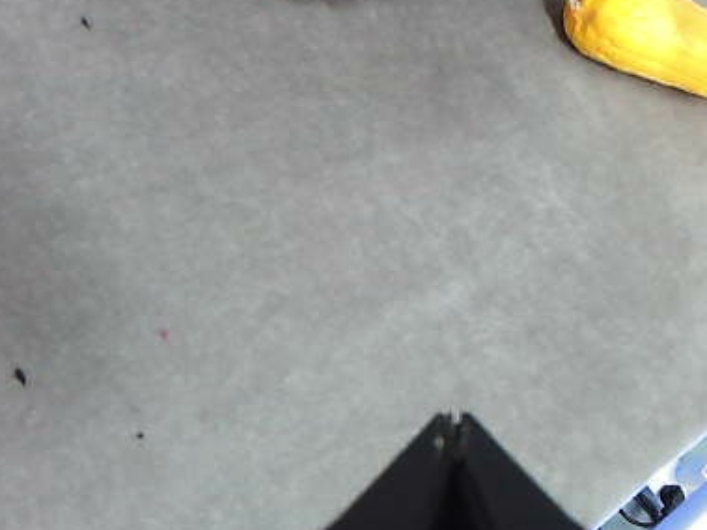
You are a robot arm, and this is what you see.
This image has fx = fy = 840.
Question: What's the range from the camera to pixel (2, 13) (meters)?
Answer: 0.297 m.

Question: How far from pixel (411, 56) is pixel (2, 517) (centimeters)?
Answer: 23.4 cm.

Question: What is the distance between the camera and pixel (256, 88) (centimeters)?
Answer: 33.1 cm.

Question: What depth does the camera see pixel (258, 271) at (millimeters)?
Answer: 310 mm.

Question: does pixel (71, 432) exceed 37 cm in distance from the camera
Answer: No.

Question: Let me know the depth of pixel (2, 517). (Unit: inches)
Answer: 10.1 in.

